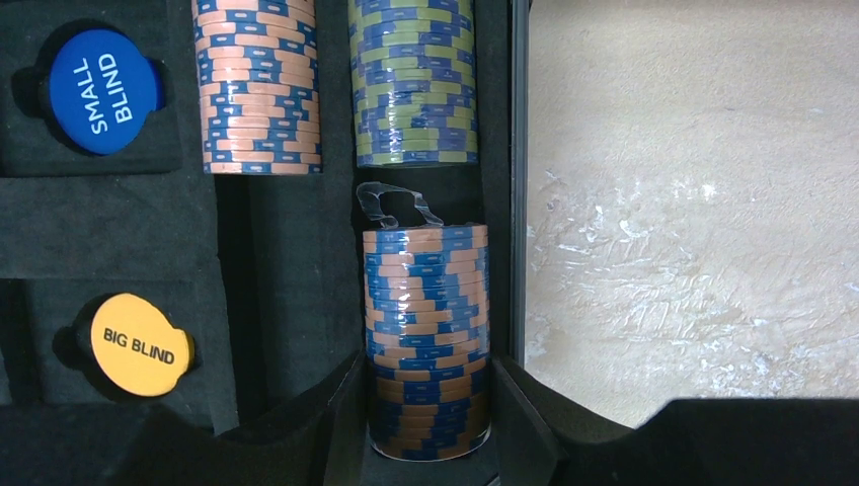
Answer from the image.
Please work out how wide the yellow disc at <141, 345> is. No need to be exact. Answer in a sentence.
I'd say 5 centimeters.
the blue disc at <102, 91>, width
No need to be exact. Tell me briefly.
About 5 centimeters across.
I'd like to know the distance between the blue disc at <102, 91> and the yellow disc at <141, 345>. No need to be exact. Tell me briefly.
Straight line: 11 centimeters.
